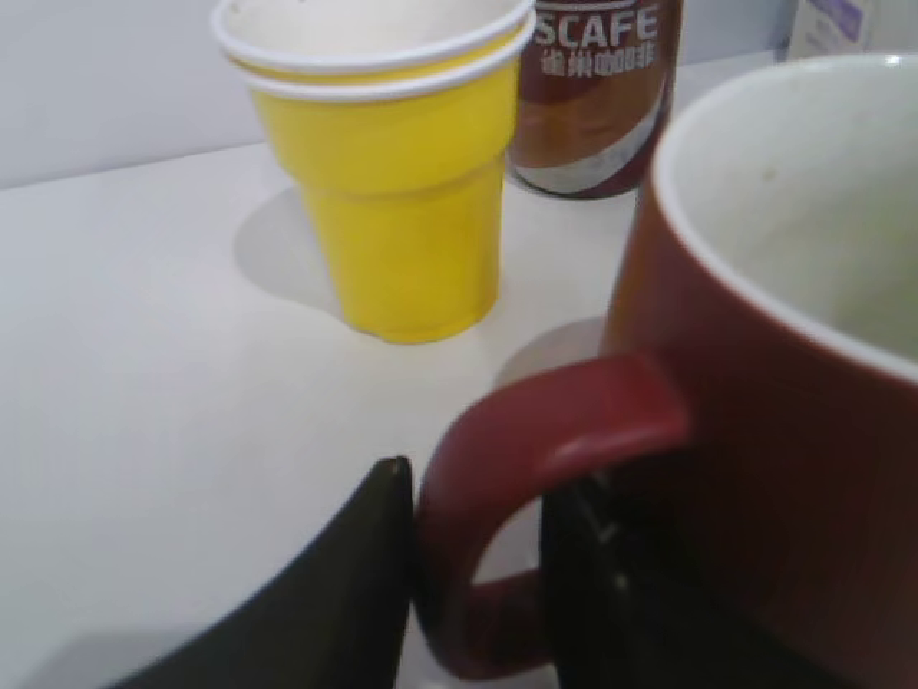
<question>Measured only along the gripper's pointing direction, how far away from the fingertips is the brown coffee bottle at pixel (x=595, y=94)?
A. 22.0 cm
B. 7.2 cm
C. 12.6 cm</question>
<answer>C</answer>
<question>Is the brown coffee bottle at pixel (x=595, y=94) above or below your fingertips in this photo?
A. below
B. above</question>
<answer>B</answer>
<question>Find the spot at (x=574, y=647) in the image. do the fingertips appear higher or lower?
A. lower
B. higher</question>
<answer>B</answer>
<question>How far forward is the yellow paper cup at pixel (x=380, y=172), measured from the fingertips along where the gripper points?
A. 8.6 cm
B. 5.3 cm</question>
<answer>B</answer>
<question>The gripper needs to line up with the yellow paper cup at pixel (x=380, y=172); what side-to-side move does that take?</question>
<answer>2.0 cm left</answer>
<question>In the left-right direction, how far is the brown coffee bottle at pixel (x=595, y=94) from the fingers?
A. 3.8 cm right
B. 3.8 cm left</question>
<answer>A</answer>
